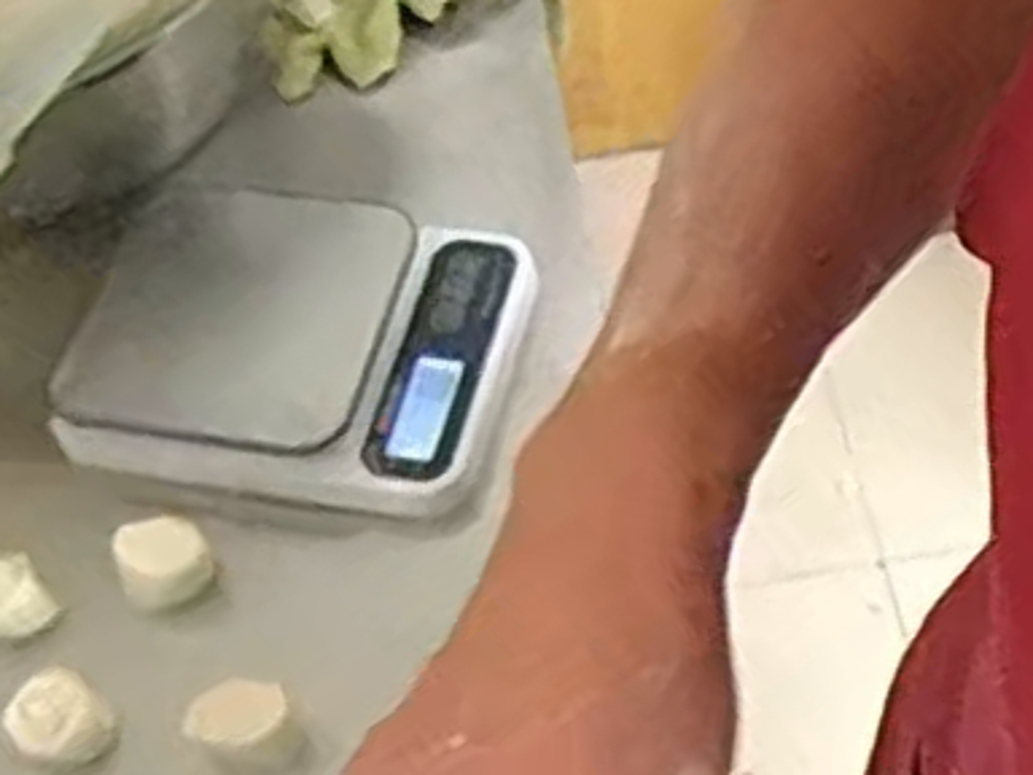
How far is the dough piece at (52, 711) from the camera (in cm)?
61.9
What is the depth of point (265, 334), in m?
0.70
